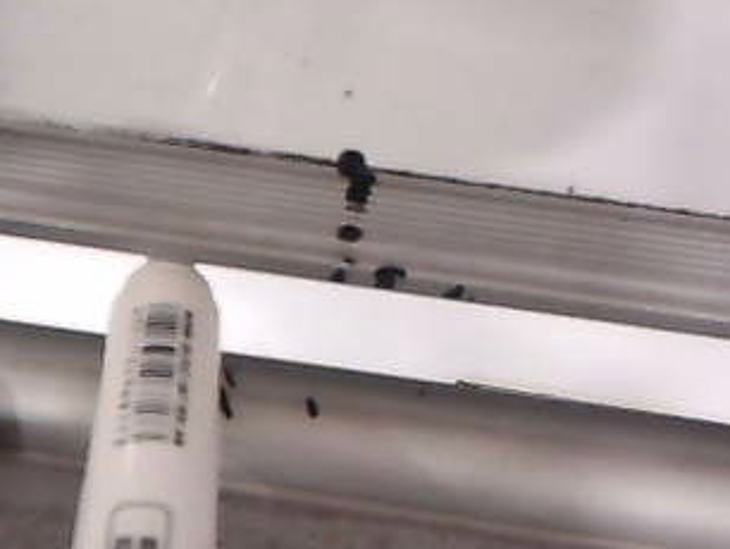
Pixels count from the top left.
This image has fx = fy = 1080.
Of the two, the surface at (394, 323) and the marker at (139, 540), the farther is the surface at (394, 323).
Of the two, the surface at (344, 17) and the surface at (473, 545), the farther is the surface at (473, 545).
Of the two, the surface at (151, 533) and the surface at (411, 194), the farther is the surface at (411, 194).
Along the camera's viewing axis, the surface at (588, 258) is 14.0 cm out.
